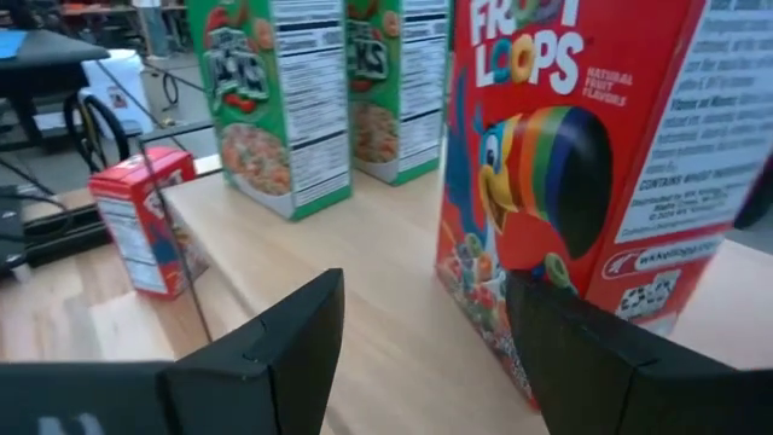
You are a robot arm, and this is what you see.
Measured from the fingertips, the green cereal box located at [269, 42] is 4.6 inches away.
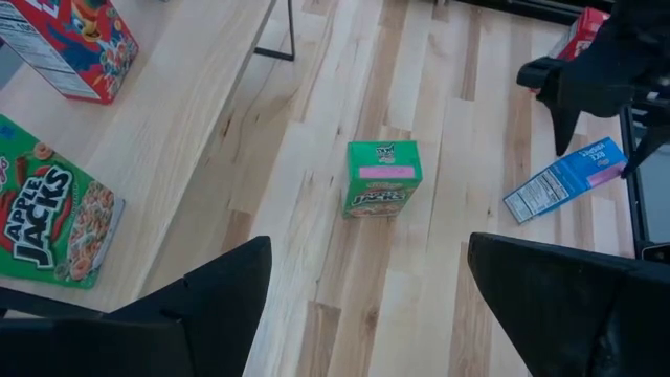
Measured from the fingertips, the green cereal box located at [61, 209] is 8.2 inches away.
